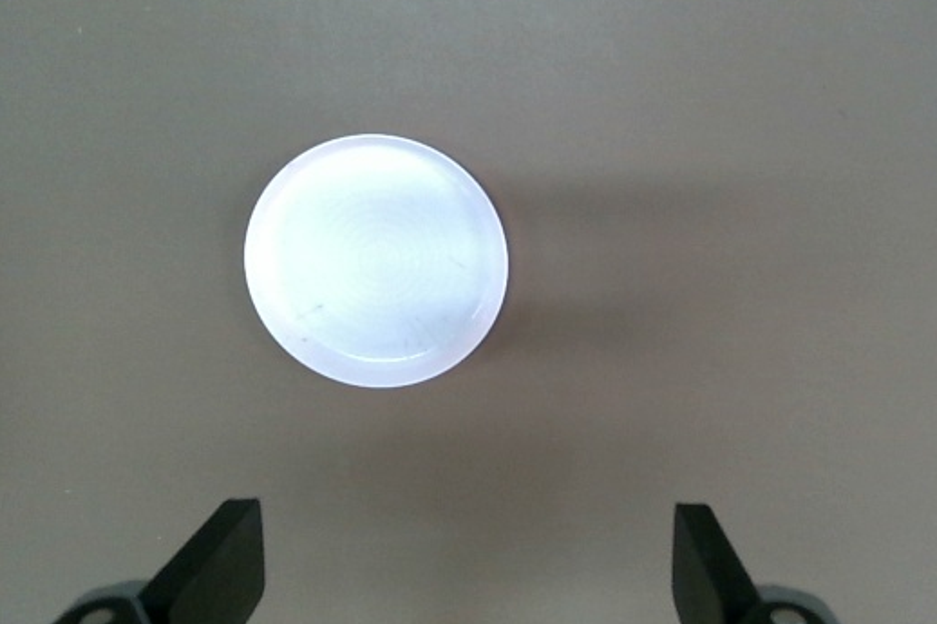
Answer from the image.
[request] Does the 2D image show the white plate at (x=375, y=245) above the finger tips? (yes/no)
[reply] Yes.
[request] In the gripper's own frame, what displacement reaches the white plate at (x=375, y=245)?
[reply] 0.092 meters to the left, 0.034 meters up and 0.351 meters forward.
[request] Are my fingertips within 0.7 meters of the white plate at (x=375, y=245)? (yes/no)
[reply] Yes.
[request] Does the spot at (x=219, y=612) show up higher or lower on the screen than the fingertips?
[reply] Lower.
